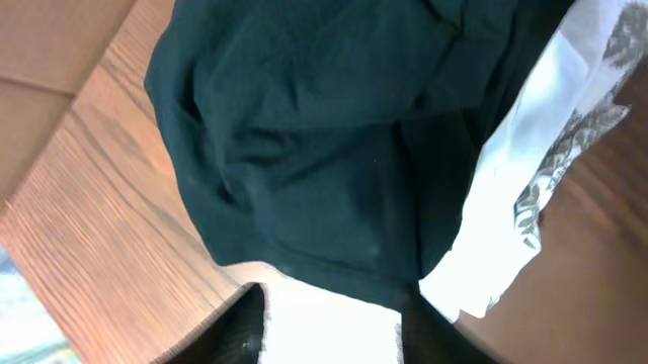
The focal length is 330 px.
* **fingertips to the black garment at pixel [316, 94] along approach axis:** 2.3 in
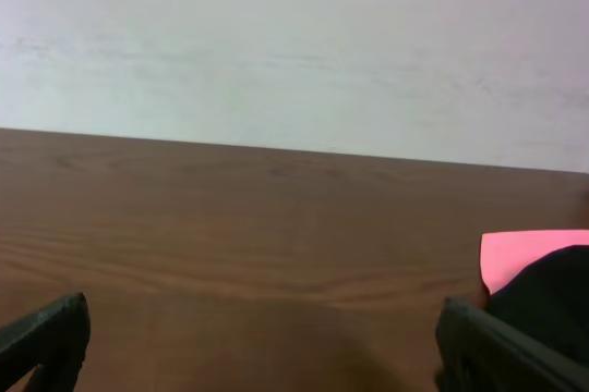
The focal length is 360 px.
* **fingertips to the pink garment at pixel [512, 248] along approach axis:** 10.7 in
